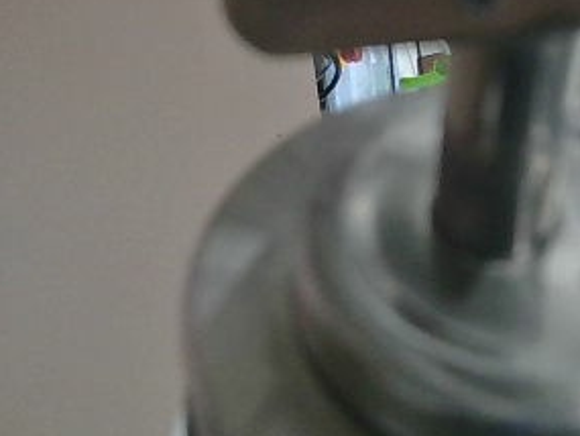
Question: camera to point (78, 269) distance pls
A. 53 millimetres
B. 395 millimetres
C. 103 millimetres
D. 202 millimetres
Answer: B.

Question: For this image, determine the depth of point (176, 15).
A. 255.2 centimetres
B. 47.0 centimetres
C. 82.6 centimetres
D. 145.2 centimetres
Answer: B.

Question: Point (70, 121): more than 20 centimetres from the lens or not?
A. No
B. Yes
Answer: B.

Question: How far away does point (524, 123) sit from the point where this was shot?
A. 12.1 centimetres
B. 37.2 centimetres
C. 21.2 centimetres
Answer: A.

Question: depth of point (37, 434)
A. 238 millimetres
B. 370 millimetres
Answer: B.

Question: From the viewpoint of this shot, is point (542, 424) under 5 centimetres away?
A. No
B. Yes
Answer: A.

